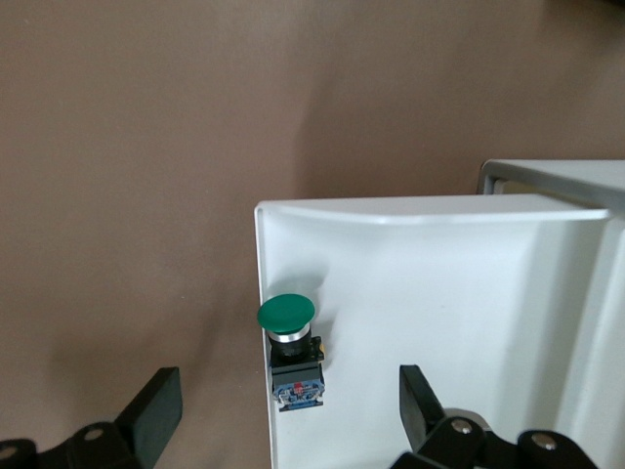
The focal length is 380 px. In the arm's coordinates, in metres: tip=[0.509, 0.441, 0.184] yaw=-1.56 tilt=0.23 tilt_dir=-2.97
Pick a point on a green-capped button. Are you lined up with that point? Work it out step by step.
Green-capped button: pixel (285, 313)
Spot straight below the gripper: (291, 271)
Error right in the picture ≈ -0.004 m
Error up in the picture ≈ -0.016 m
Picture right, in the arm's axes = (cos(yaw), sin(yaw)) = (cos(-1.56), sin(-1.56)) = (0.011, -1.000)
Picture up, in the arm's axes = (-sin(yaw), cos(yaw)) = (1.000, 0.011)
Move = error right × picture right + error up × picture up = -0.004 × (0.011, -1.000) + (-0.016) × (1.000, 0.011) = (-0.016, 0.004) m
Target = tip + move = (0.509, 0.441) + (-0.016, 0.004) = (0.493, 0.445) m
Distance to move = √((-0.016)² + 0.004²) = 0.016 m
Lined up (within 0.02 m)? 0.016 < 0.02, so yes
